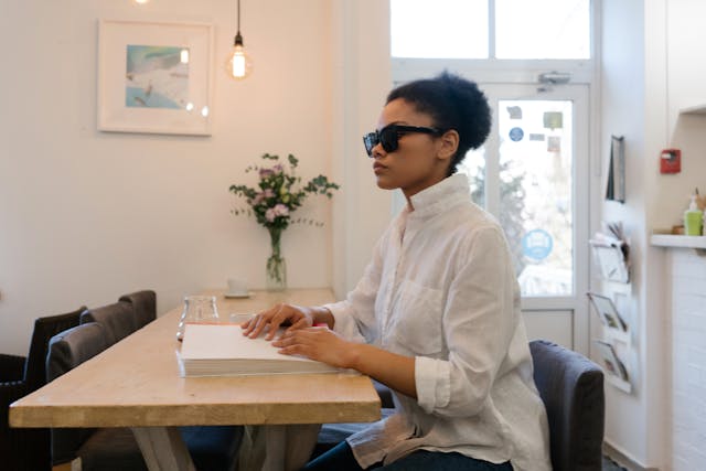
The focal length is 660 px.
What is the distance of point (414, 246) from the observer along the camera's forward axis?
4.65 feet

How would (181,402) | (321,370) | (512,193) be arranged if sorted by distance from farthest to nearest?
(512,193)
(321,370)
(181,402)

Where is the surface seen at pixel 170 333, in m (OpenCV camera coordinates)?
(-0.48, 0.26, 1.74)

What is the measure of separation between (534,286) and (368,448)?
227cm

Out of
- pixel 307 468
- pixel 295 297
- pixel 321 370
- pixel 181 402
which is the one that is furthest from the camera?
pixel 295 297

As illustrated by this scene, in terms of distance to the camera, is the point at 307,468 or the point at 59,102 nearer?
the point at 307,468

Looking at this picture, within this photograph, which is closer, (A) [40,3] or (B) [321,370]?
(B) [321,370]

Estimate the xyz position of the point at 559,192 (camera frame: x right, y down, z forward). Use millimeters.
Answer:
(1081, -225, 3459)

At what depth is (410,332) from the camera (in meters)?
1.30

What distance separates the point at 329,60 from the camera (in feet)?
10.5

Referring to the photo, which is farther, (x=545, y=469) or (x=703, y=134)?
(x=703, y=134)

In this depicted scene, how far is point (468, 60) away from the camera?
3398mm

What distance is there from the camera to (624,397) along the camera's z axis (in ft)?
10.1

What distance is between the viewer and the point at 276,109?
10.7 ft

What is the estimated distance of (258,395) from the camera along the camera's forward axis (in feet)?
3.41

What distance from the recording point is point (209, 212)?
10.6ft

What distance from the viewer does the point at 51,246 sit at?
123 inches

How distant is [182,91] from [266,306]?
4.13 ft

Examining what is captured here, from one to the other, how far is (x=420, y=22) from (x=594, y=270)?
156cm

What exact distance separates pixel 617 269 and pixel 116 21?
103 inches

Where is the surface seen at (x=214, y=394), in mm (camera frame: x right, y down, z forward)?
(-218, 250, 1043)

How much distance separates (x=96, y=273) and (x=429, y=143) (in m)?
2.28

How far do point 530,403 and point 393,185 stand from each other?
0.52 m
